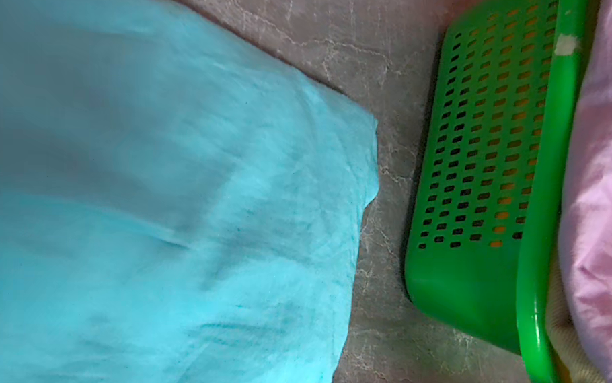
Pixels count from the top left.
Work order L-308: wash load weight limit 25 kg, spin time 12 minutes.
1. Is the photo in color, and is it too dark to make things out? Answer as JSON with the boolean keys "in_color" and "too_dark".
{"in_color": true, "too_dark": false}
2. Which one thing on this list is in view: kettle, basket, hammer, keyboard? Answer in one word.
Basket
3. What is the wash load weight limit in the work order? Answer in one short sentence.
The wash load weight limit is 25 kg.
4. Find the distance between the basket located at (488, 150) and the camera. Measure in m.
0.266 metres
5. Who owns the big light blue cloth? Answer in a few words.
Can't tell from the photo.
